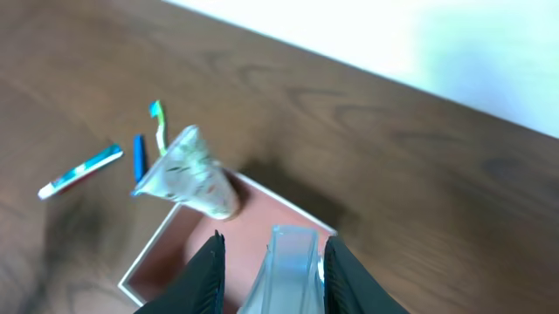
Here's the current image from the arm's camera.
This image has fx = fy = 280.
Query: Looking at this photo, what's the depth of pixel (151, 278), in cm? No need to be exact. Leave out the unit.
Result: 39
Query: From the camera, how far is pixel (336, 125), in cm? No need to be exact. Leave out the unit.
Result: 49
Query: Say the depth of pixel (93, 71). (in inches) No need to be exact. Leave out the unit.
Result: 24
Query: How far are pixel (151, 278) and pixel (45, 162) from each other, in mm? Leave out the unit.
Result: 333
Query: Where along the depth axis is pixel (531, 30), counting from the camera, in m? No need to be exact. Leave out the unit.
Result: 0.32
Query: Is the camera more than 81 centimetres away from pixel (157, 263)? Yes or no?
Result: No.
